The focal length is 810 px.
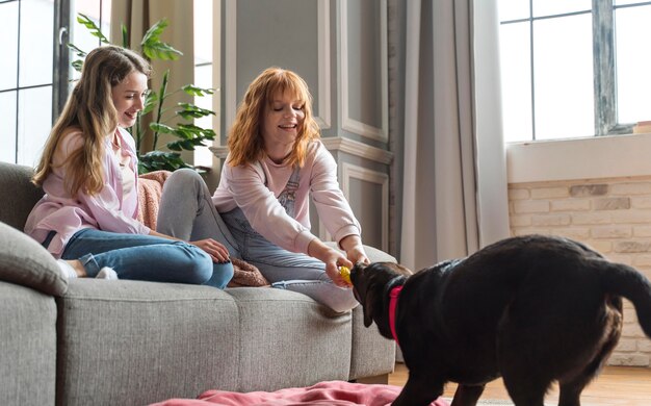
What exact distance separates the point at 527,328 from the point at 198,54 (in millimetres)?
4052

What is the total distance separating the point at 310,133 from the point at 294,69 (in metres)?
1.49

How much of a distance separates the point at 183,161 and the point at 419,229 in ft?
4.17

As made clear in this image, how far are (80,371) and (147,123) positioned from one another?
10.6ft

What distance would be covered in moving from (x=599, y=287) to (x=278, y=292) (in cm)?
114

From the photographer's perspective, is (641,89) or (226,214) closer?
(226,214)

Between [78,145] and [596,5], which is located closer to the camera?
[78,145]

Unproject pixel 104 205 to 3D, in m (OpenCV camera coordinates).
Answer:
(-0.60, 0.01, 2.20)

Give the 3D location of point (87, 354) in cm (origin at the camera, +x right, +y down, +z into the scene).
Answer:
(-48, 30, 162)

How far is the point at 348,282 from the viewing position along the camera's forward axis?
2.20 meters

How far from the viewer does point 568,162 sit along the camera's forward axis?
3797 mm

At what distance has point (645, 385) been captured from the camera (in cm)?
304

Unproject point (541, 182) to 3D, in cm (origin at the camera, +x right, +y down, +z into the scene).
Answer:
(104, -10, 388)

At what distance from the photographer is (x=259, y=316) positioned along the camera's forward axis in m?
2.11

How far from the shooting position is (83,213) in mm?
2182

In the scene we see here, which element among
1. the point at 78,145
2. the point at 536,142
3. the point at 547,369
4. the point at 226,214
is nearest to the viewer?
the point at 547,369

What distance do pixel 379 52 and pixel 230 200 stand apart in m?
1.94

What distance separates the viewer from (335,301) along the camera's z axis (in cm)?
239

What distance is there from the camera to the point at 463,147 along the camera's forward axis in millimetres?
3908

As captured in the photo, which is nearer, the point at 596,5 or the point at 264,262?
the point at 264,262

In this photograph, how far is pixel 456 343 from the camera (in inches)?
57.1

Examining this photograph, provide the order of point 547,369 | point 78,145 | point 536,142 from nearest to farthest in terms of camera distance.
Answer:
point 547,369, point 78,145, point 536,142

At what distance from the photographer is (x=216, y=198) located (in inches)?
104
